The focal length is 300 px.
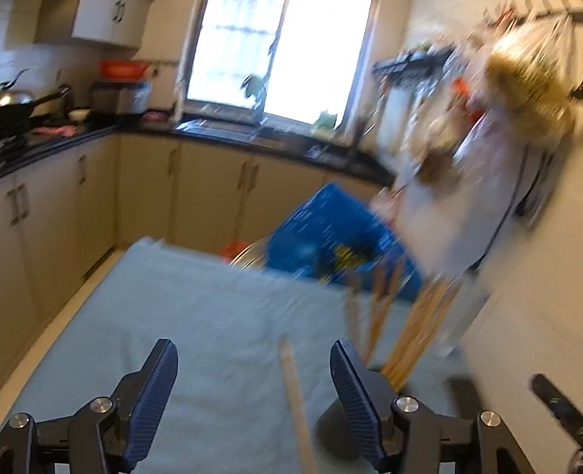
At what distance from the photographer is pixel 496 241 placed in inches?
26.12

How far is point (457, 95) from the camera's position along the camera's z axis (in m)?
0.753

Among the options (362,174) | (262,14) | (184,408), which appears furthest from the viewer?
(262,14)

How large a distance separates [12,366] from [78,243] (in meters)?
0.673

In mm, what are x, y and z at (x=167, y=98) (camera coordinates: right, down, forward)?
(-794, -951, 1752)

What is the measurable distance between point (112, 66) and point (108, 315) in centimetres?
174.1

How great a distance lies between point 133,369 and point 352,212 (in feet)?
2.293

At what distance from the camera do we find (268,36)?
5.650 feet

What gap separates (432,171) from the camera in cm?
103.8

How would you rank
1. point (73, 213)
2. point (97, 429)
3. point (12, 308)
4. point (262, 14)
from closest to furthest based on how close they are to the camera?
point (97, 429) → point (12, 308) → point (73, 213) → point (262, 14)

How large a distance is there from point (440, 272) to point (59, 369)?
1004 mm

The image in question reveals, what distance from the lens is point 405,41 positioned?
1.541 metres

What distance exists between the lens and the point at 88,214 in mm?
1232

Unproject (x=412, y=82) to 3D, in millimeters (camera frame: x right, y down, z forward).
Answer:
(647, -813, 1345)

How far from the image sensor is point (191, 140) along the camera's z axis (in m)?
1.378

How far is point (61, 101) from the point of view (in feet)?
3.951

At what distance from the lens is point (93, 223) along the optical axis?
1.308m

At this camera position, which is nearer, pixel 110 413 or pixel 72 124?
pixel 110 413

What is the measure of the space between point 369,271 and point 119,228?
1.509 m

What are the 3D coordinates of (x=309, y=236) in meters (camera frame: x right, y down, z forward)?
(0.048, -0.002, 0.829)

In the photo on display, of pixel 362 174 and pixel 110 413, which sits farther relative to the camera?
pixel 362 174

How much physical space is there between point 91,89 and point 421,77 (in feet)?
5.500
